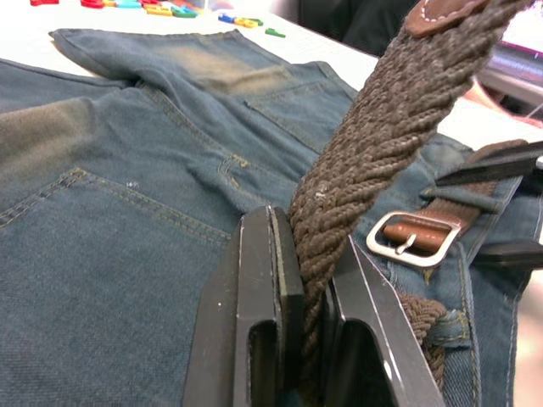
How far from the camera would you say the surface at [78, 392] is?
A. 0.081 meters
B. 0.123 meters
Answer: B
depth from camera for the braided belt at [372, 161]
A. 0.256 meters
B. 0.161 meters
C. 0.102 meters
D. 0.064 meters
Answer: D
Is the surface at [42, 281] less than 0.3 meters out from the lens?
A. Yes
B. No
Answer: A
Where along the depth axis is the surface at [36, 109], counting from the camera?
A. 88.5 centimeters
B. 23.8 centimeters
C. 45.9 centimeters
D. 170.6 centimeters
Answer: B
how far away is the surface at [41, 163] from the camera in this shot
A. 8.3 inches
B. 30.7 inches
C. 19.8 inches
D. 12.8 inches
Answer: A
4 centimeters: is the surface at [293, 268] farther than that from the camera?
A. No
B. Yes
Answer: B
